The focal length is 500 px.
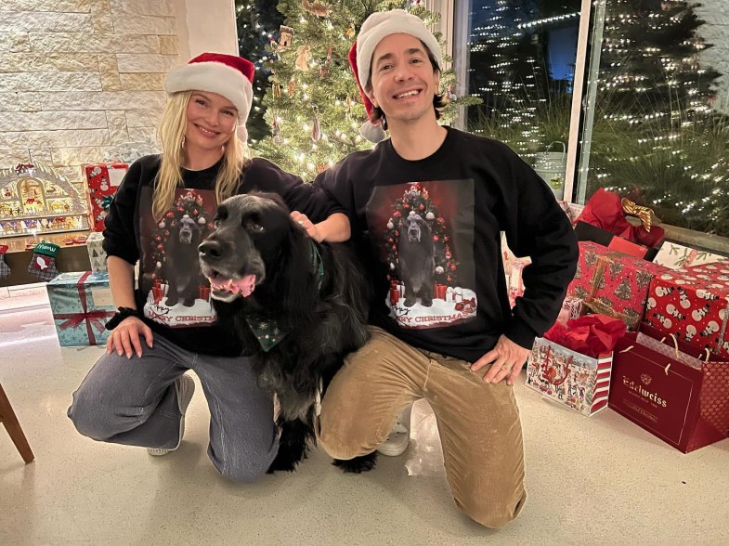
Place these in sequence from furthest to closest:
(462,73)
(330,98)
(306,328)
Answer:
(462,73)
(330,98)
(306,328)

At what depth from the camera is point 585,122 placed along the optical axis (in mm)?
3094

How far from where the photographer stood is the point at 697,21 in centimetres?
240

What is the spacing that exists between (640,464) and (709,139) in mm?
1617

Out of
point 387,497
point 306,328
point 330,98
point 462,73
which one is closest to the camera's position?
point 306,328

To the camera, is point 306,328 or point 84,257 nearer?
point 306,328

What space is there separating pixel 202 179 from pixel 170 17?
7.27ft

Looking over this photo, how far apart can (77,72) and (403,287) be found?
2746 mm

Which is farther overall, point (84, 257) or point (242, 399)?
point (84, 257)

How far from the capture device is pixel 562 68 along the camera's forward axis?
3.30m

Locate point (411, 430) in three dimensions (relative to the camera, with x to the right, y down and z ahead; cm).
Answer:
(18, 58, 187)

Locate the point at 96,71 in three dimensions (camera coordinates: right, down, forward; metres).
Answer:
(-1.64, -1.23, 3.08)

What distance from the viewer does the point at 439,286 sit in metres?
1.41

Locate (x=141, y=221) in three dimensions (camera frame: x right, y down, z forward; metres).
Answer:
(-0.67, -0.16, 1.52)

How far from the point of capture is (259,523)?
56.2 inches

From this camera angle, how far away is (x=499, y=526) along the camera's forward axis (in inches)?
53.4

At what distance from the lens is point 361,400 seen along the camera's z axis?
142cm

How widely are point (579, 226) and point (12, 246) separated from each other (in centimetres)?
307

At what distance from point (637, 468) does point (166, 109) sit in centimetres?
187

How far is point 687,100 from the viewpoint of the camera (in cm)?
247

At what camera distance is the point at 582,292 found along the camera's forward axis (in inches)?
88.5

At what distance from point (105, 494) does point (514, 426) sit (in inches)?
49.0

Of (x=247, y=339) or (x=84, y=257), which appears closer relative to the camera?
(x=247, y=339)
